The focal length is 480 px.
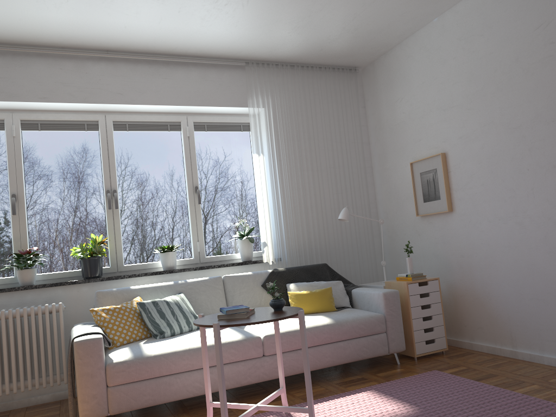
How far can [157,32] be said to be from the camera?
3.99 meters

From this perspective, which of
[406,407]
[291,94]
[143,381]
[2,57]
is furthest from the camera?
[291,94]

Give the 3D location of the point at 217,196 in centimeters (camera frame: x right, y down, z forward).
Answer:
(-61, -20, 482)

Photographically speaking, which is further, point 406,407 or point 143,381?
point 143,381

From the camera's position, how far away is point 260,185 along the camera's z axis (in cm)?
468

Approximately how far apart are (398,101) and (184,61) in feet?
6.96

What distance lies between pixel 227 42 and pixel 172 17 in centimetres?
66

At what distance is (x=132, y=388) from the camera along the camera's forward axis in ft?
9.91

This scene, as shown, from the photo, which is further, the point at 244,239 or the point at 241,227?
the point at 241,227

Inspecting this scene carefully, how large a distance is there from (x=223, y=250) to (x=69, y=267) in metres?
1.41

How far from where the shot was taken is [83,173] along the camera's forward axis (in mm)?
4352

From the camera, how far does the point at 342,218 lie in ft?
14.6

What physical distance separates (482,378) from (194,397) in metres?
2.04

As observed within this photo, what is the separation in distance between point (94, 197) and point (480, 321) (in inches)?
139

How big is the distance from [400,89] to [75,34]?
299 centimetres

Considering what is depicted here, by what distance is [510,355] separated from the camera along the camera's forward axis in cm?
375

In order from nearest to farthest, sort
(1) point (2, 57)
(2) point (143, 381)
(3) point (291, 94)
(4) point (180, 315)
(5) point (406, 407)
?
(5) point (406, 407)
(2) point (143, 381)
(4) point (180, 315)
(1) point (2, 57)
(3) point (291, 94)

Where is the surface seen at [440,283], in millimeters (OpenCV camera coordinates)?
(1381, 569, 4103)

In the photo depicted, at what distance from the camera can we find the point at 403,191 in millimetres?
4828

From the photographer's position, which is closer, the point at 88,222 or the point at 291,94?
the point at 88,222

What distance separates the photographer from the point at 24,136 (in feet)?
13.7

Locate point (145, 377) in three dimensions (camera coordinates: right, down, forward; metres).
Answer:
(-0.84, 1.02, 3.06)

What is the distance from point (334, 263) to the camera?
4897 mm
